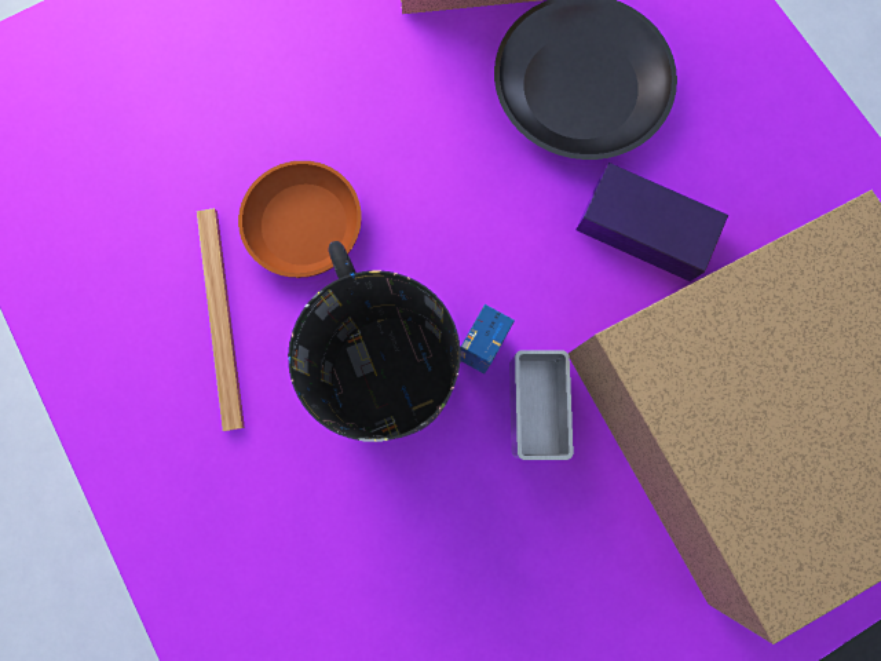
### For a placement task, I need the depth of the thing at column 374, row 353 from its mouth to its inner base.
0.123 meters

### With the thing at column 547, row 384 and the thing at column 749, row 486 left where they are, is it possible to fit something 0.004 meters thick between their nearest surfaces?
yes

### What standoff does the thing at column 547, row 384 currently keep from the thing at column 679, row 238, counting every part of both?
0.102 meters

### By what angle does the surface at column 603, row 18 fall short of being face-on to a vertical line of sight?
35 degrees

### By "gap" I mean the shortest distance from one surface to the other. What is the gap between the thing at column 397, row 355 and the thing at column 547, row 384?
0.043 meters

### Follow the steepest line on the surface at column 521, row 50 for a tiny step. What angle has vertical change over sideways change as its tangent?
34 degrees

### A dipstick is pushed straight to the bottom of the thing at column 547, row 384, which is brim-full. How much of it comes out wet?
0.034 meters

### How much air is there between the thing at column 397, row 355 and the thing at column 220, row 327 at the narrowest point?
0.071 meters

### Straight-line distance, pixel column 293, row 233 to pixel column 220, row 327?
0.093 meters

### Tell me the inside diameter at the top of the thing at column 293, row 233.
0.090 meters

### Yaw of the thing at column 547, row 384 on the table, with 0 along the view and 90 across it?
1 degree

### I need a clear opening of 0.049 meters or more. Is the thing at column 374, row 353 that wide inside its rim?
yes

